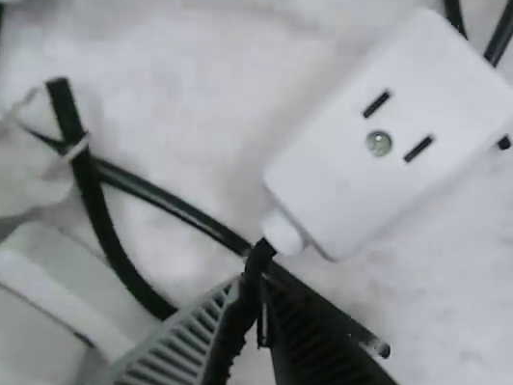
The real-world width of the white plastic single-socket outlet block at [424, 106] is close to 1.2 in.
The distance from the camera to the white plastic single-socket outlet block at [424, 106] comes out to 3.6 in.
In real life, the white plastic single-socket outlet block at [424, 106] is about 2.4 in long.
